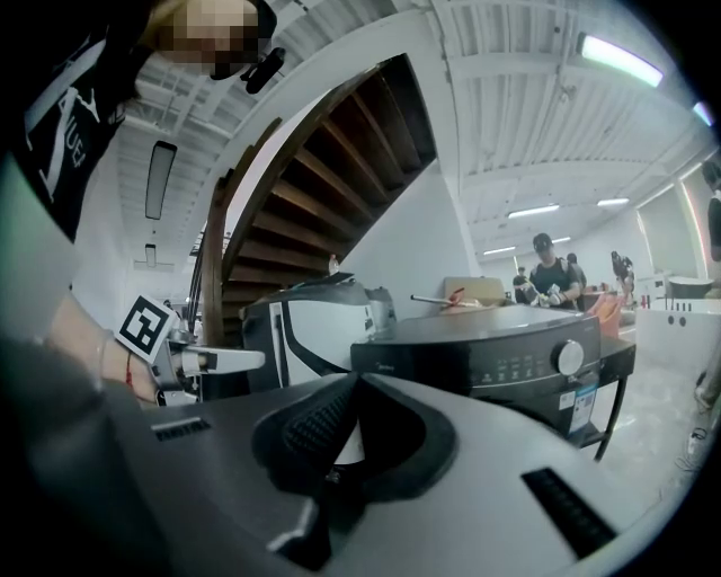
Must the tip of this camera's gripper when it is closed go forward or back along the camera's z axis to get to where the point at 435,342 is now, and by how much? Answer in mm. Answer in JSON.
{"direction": "forward", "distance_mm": 224}

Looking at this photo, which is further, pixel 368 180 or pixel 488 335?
pixel 368 180

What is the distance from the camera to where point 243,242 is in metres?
1.126

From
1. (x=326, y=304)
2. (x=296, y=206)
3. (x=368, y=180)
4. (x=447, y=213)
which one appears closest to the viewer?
(x=326, y=304)

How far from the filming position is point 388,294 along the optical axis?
160.8 centimetres

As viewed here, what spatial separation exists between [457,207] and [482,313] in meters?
1.780

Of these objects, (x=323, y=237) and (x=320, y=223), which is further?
(x=323, y=237)

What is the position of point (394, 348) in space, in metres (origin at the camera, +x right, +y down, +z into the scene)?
(0.074, 0.131, 0.363)

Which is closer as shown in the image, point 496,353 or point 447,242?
point 496,353

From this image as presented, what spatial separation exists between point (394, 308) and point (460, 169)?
1923 millimetres

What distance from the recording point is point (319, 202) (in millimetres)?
1415

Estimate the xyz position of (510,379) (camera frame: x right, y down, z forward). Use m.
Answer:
(0.288, 0.172, 0.242)

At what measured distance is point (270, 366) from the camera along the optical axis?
70.1 centimetres

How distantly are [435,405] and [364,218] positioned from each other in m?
2.000

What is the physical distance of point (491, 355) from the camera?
0.265 m

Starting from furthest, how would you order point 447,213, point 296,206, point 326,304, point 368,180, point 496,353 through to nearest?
point 447,213
point 368,180
point 296,206
point 326,304
point 496,353

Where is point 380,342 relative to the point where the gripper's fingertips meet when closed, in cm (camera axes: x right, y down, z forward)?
(5.4, 7.6, 30.2)

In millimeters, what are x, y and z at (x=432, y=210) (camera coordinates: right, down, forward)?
(802, -903, 1748)

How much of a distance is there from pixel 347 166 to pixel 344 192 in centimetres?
22.7

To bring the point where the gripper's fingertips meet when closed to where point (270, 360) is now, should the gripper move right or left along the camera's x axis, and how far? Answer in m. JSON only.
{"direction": "left", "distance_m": 0.411}

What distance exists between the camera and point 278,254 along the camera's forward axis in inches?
58.65

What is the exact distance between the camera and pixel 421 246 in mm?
1788

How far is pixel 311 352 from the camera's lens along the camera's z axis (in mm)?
659

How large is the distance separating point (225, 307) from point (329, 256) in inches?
51.27

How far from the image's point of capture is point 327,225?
1.637 metres

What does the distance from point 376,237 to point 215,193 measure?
178.3 centimetres

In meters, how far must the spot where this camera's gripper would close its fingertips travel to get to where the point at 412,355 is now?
0.276
